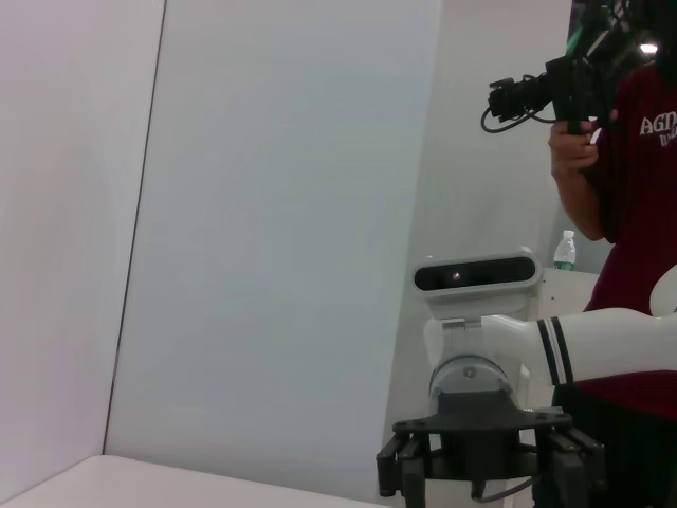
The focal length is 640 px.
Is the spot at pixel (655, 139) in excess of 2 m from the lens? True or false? False.
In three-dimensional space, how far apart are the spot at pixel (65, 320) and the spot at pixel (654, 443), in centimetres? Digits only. 86.5
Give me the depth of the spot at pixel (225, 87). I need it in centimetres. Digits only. 93.6
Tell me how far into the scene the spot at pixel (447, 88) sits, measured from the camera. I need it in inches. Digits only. 75.5
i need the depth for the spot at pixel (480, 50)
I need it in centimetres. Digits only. 190.0
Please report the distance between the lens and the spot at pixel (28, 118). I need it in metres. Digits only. 0.655
